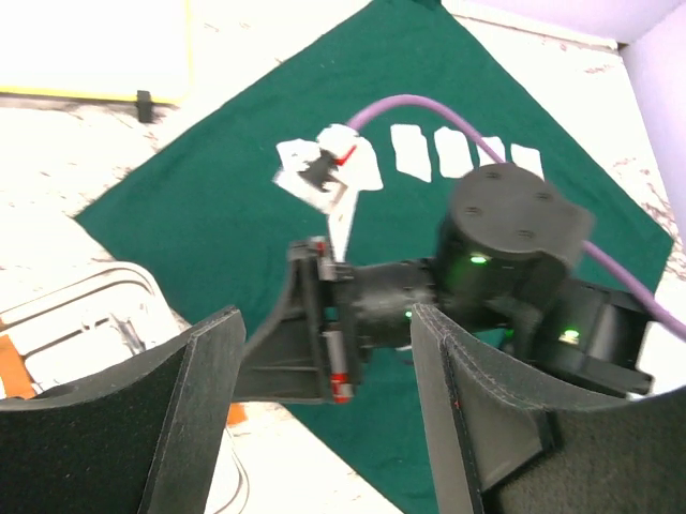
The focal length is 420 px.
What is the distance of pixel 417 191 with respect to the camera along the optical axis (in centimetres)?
53.1

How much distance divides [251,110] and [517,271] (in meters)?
0.373

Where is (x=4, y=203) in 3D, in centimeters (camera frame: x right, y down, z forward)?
(-30.9, -5.3, 37.5)

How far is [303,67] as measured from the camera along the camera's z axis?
51.8 centimetres

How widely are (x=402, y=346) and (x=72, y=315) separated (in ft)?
0.966

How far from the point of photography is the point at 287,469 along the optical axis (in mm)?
398

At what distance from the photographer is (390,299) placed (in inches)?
10.39

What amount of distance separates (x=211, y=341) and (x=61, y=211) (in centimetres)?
36.6

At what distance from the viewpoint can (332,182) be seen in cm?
25.7

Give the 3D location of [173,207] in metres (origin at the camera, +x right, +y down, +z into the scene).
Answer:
(-0.173, -0.055, 0.417)

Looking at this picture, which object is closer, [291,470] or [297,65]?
[291,470]

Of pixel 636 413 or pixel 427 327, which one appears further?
pixel 427 327

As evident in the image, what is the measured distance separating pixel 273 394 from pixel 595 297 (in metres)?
0.215

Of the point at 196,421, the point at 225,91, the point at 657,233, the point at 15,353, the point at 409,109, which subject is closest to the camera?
the point at 196,421

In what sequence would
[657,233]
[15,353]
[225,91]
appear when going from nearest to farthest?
[15,353]
[225,91]
[657,233]

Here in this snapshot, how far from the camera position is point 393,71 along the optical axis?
0.569 meters

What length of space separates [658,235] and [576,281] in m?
0.540

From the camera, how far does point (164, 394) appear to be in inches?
3.28

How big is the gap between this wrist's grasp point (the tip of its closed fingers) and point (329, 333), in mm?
111

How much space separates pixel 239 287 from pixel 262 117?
0.201 metres

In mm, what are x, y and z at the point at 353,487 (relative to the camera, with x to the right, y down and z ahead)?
(6, 223, 414)

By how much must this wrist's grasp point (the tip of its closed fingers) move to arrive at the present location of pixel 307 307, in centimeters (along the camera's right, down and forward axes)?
(-1.7, 0.9, 11.1)

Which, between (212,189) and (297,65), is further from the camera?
(297,65)

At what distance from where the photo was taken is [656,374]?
23.29 inches

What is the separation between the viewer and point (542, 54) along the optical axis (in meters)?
0.702

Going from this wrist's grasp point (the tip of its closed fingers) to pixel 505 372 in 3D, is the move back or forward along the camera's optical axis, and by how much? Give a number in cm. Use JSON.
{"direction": "back", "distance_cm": 6.4}

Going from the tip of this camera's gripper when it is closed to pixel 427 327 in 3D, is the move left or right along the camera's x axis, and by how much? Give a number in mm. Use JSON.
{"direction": "right", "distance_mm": 31}
